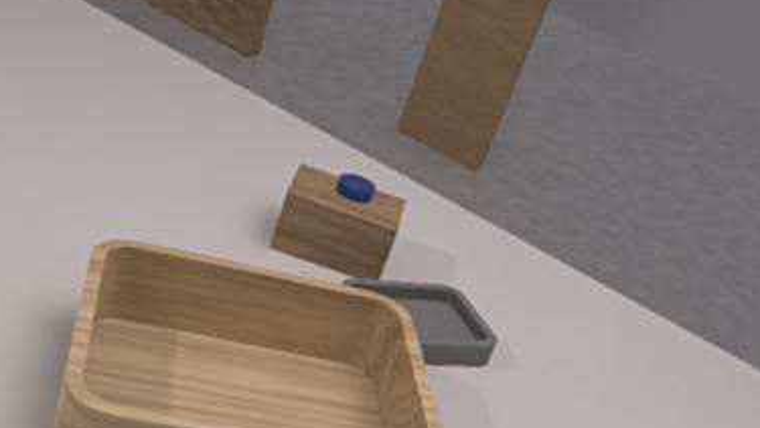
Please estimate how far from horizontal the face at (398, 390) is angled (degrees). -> 90
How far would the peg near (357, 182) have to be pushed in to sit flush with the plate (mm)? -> 9
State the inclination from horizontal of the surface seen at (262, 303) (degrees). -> 90
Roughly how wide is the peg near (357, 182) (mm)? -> 26
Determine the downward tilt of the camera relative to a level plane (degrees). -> 24
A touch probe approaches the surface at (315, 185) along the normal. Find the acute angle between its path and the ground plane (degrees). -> 90
